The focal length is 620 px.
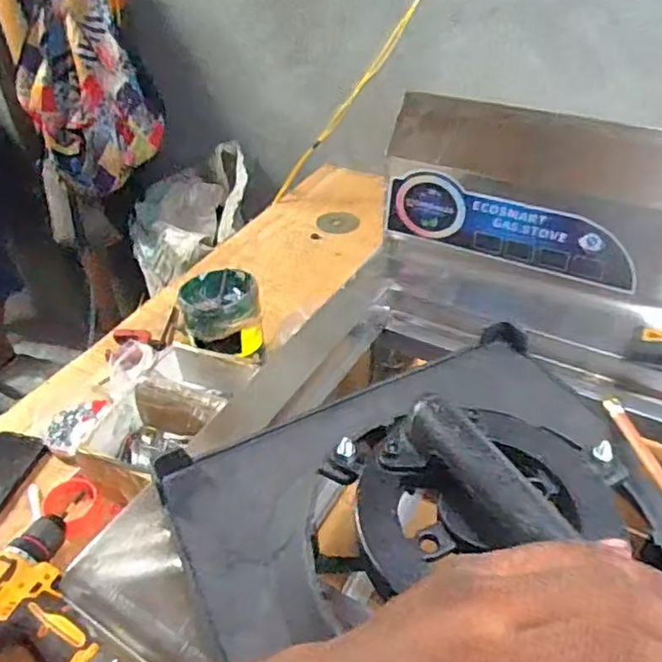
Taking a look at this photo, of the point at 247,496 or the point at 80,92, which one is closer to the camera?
the point at 247,496

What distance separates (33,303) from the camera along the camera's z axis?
6.768 ft

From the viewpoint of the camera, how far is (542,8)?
36.88 inches

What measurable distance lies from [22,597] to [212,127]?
46.29 inches

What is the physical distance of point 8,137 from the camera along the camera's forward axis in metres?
1.83

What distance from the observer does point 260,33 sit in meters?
1.35

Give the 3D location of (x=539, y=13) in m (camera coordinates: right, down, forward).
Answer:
(0.315, -0.482, 0.943)

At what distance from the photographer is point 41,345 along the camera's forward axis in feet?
7.14

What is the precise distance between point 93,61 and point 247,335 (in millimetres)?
812

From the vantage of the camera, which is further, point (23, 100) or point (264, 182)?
point (264, 182)

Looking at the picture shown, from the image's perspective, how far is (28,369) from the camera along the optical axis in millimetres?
2174

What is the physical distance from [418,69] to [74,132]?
78.1cm

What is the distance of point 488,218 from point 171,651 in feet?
1.44

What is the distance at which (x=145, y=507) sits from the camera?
42.5 centimetres

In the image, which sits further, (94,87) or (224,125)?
(224,125)

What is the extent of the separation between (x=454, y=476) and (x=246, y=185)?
1298 mm

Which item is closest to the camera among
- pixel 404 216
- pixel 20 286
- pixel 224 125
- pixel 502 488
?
pixel 502 488

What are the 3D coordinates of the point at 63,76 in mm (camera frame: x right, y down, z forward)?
(-588, -559, 1317)

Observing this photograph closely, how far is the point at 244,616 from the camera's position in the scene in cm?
34.3

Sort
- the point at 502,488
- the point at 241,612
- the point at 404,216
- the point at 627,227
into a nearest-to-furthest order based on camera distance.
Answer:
the point at 502,488, the point at 241,612, the point at 627,227, the point at 404,216

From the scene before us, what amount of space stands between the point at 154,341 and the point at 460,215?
579 mm

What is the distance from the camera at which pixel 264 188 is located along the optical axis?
1538 mm

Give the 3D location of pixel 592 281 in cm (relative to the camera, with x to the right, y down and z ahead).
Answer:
(23.3, -4.5, 56.8)
